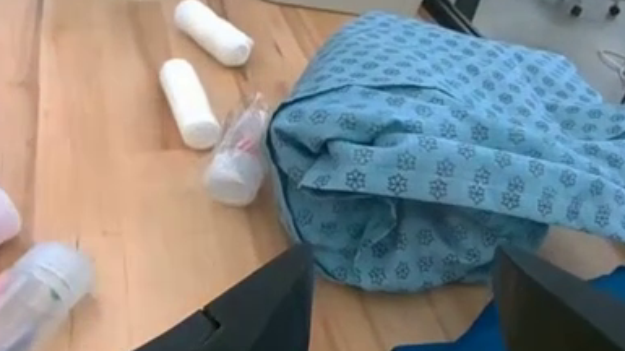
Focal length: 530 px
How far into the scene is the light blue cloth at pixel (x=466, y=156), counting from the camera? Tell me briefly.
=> I'd estimate 23.8 cm.
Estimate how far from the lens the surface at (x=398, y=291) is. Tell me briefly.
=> Close to 30.1 cm.
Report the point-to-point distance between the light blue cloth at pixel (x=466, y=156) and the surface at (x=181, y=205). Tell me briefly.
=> The distance is about 17.1 cm.
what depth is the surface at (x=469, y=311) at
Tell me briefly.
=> Approximately 30.0 cm.
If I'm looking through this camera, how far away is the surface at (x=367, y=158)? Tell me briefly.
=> Its depth is about 23.4 cm.
